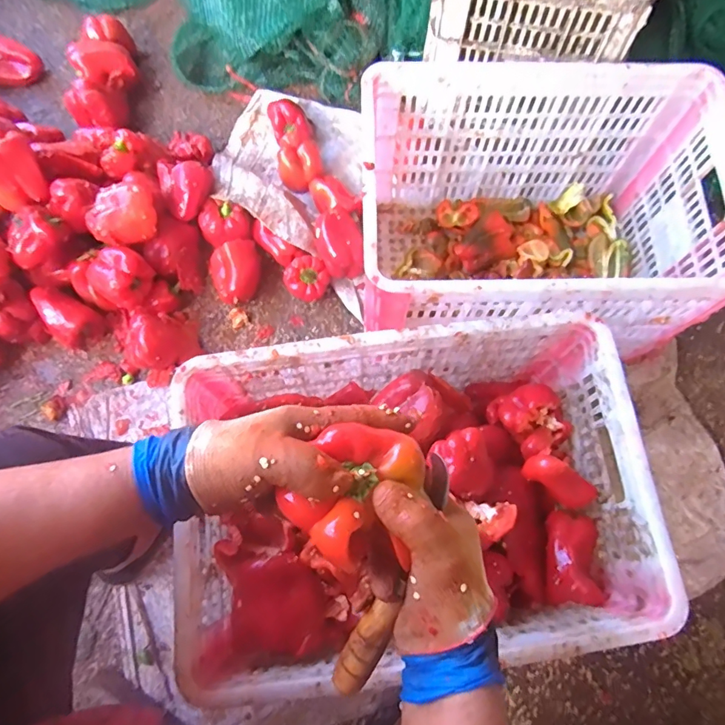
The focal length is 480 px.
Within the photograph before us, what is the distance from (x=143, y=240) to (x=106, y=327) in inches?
6.73

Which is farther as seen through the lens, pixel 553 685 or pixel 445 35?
pixel 445 35

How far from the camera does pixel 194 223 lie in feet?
2.863

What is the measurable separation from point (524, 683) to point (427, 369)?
0.492 m

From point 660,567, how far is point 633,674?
1.158 feet

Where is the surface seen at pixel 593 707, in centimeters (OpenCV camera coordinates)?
(34.3, 51.5, 67.6)

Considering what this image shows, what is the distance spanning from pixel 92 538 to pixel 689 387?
915 millimetres

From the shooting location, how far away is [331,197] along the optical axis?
2.905ft

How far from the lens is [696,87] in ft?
2.331

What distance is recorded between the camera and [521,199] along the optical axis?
92.9cm

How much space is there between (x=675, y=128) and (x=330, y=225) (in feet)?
1.866

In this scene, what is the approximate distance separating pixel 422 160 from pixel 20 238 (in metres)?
0.650

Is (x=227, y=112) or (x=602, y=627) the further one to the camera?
(x=227, y=112)

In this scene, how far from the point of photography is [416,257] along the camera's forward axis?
0.889 meters

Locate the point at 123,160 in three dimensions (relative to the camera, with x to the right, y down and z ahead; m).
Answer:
(-0.408, -0.342, 0.846)

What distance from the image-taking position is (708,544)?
0.728 m

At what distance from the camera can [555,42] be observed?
0.823 m

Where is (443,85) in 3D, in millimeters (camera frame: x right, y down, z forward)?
(116, -394, 708)

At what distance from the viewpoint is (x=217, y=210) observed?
86.0cm

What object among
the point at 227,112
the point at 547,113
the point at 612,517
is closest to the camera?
the point at 612,517

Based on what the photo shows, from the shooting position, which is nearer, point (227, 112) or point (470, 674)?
point (470, 674)

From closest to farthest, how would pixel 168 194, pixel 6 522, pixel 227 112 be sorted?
1. pixel 6 522
2. pixel 168 194
3. pixel 227 112

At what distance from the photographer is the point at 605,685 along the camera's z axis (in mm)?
684
